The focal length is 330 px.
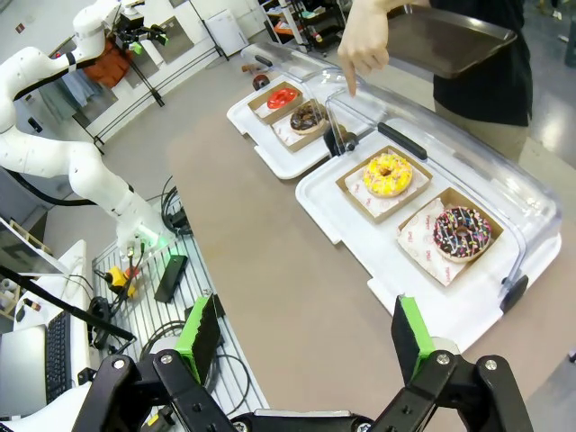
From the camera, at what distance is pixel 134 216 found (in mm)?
957

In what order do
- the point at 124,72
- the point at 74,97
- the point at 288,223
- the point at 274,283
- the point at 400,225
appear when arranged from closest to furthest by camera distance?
the point at 400,225 < the point at 274,283 < the point at 288,223 < the point at 74,97 < the point at 124,72

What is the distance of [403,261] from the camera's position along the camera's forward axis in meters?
0.523

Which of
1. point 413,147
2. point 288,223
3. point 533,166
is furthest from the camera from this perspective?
point 533,166

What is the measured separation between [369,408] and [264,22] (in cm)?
433.2

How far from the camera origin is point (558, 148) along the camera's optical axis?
57.76 inches

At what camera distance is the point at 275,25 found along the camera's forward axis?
3.131 meters

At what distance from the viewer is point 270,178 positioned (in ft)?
2.542

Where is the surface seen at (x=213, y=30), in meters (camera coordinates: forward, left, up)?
(3.438, 0.915, 2.355)

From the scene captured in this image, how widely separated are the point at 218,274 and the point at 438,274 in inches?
16.88

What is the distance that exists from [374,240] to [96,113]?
4.266 meters

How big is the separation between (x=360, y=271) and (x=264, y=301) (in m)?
0.183

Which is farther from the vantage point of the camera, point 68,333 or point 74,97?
point 74,97

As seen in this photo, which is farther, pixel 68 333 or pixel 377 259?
pixel 68 333

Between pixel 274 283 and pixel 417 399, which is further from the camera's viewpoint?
pixel 274 283

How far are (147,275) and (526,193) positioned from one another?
100.3cm

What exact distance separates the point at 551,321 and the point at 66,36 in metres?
4.429

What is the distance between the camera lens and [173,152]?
105.0 cm

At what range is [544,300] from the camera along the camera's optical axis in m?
0.385

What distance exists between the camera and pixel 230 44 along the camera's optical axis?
3.645m

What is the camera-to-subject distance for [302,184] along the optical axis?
0.688 m

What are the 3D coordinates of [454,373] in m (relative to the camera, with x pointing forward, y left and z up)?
(0.088, -0.053, -0.048)

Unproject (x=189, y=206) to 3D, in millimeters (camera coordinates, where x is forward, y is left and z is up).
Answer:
(837, 262, 45)
